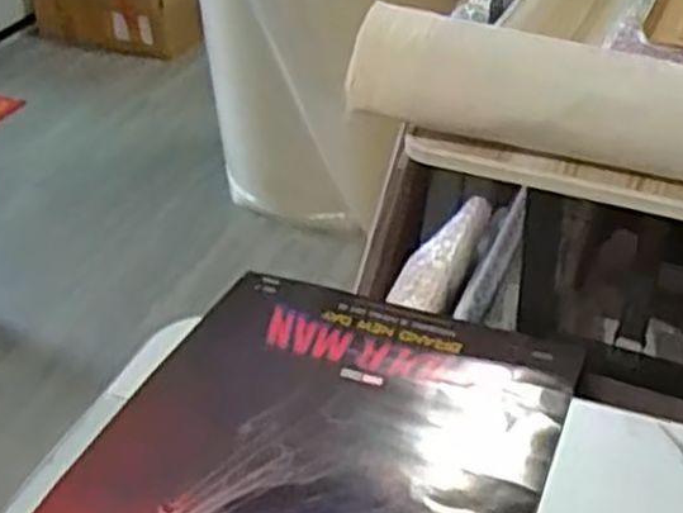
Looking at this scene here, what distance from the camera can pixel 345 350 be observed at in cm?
74.4

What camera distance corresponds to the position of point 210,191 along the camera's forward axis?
2081mm

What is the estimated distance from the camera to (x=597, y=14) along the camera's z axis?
40.77 inches

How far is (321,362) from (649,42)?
18.52 inches

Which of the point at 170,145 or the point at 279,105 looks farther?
the point at 170,145

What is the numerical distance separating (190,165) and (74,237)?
299 mm

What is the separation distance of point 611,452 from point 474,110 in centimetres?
29.2

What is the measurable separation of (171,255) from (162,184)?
10.33 inches

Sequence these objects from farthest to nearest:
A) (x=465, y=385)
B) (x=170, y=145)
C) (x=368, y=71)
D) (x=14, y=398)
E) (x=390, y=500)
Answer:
(x=170, y=145) → (x=14, y=398) → (x=368, y=71) → (x=465, y=385) → (x=390, y=500)

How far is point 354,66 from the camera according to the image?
80.5 cm

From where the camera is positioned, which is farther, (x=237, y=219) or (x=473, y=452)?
(x=237, y=219)

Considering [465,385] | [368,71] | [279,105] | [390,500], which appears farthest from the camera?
[279,105]

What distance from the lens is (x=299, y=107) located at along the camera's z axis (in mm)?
1893

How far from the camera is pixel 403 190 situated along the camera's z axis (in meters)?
1.292

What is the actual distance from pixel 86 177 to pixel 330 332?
5.001 feet

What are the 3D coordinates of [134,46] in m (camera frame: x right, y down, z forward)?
(-0.602, -0.614, 2.692)

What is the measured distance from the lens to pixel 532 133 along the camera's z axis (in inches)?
29.62

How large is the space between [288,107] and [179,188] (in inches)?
13.57

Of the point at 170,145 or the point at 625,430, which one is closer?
the point at 625,430

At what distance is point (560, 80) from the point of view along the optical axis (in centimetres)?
71.4

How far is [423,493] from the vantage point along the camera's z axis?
2.067ft

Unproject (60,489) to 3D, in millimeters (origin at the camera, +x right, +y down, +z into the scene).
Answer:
(-187, 153, 657)

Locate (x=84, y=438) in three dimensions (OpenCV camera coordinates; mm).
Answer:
(-183, 128, 698)
